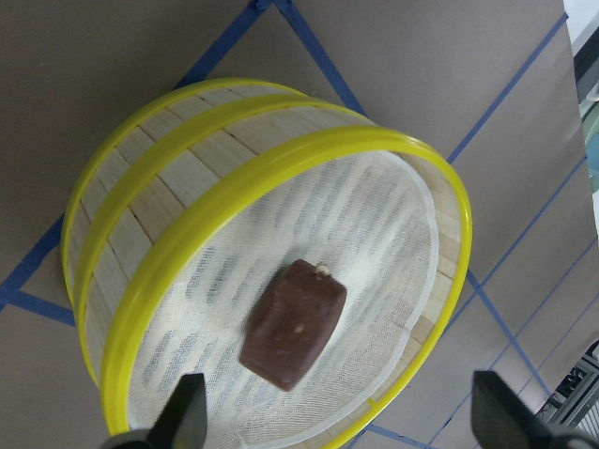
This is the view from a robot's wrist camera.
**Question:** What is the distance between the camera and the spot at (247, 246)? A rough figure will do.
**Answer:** About 0.22 m

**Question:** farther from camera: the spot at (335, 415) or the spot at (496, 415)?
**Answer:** The spot at (335, 415)

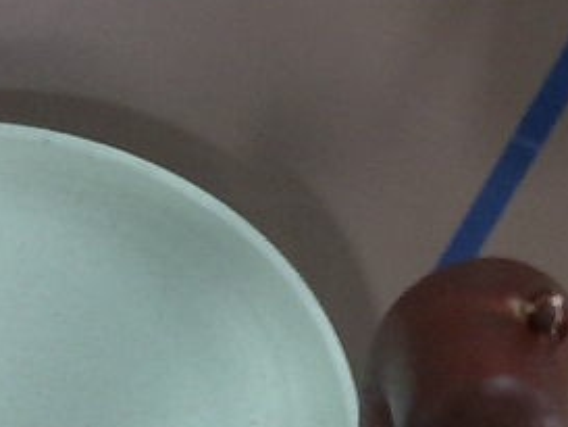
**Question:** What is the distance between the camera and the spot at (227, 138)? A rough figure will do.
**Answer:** About 0.26 m

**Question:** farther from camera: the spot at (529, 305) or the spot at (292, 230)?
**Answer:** The spot at (292, 230)

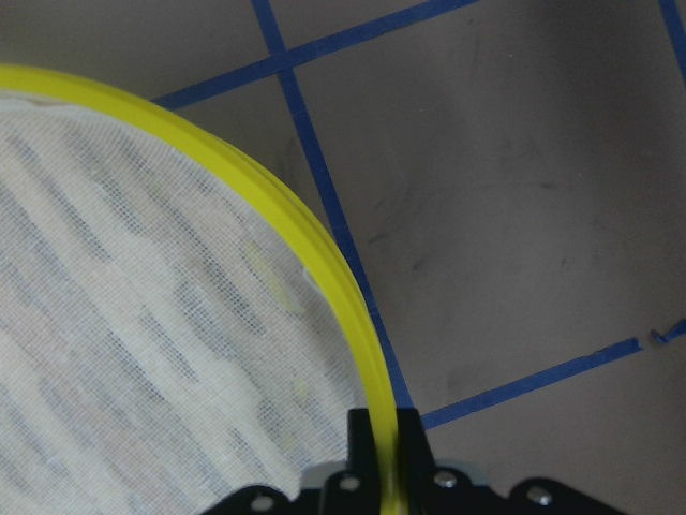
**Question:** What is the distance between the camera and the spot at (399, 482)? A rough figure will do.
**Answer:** About 0.14 m

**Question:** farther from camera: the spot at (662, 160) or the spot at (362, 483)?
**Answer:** The spot at (662, 160)

